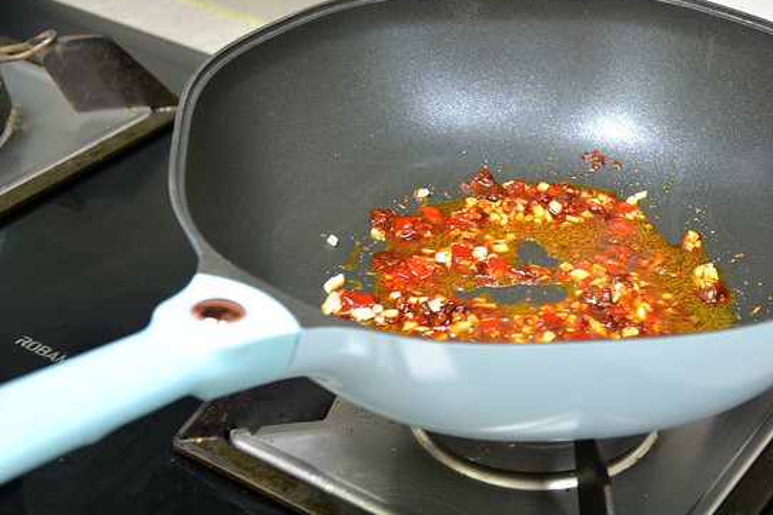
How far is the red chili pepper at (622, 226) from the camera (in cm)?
88.4
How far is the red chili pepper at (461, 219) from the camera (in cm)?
88.6
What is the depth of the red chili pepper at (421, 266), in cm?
83.4
